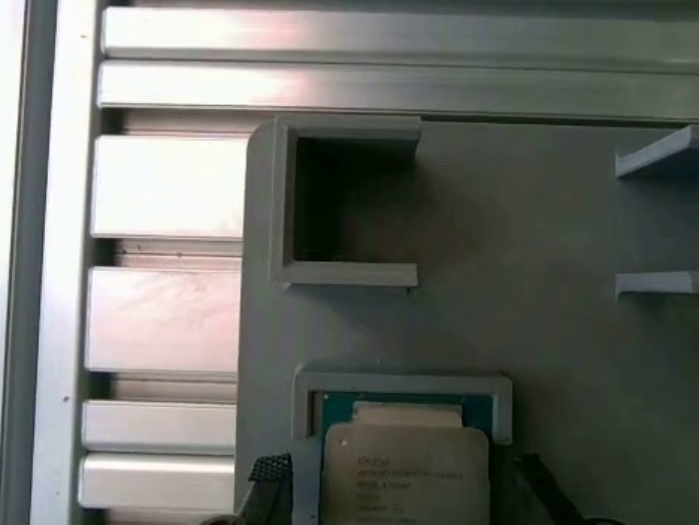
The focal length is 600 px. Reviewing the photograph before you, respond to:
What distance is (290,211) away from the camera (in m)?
0.135

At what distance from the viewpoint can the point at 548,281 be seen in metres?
0.169

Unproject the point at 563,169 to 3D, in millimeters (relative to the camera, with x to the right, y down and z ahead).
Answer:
(62, -27, 170)

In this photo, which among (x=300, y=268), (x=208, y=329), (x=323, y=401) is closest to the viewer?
(x=300, y=268)

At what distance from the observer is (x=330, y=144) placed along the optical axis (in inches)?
5.60

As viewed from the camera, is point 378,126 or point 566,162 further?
point 566,162

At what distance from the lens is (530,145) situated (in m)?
0.171

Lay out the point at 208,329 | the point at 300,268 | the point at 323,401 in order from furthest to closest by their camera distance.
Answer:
the point at 208,329 > the point at 323,401 > the point at 300,268

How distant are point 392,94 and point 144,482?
137 millimetres

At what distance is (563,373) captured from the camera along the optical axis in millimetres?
168

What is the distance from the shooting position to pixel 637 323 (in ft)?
0.552

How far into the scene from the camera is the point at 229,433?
0.582 ft

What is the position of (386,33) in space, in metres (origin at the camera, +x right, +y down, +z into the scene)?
(0.011, -0.070, 0.179)

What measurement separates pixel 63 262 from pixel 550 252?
145mm

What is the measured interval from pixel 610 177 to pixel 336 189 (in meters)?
0.080

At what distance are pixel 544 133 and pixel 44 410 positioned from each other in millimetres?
170

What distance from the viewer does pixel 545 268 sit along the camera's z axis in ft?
0.555

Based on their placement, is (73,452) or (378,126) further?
(73,452)

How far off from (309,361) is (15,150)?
0.111 meters

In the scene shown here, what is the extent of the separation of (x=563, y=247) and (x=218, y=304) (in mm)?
103

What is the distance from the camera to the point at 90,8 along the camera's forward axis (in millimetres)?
182

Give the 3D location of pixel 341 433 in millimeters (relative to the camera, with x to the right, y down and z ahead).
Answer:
(-2, 44, 155)

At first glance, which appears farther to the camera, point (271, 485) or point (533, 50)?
point (533, 50)
